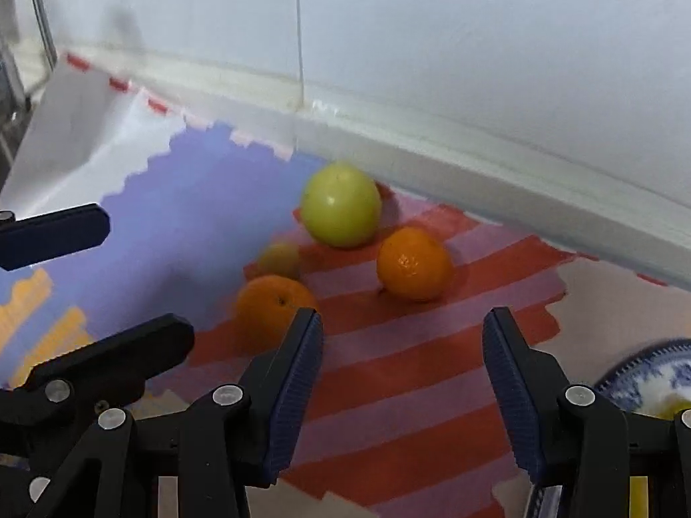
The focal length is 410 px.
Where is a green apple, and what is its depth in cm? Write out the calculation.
Pixel: (339, 200)
Edges: (331, 246), (351, 165)
Span in pixels = √((351 − 331)² + (246 − 165)²) = 83 px
True span ≈ 4.8 cm
Depth = focal length × true span ÷ span in pixels = 410 × 4.8 ÷ 83 = 23.7 cm
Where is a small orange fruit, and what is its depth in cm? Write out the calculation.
Pixel: (413, 266)
Edges: (381, 244), (445, 287)
Span in pixels = √((445 − 381)² + (287 − 244)²) = 77 px
True span ≈ 4.0 cm
Depth = focal length × true span ÷ span in pixels = 410 × 4.0 ÷ 77 = 21.3 cm
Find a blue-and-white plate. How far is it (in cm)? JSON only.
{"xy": [642, 389], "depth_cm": 17.4}
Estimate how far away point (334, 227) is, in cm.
22.8
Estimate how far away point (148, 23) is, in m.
0.298
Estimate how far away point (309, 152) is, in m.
0.292
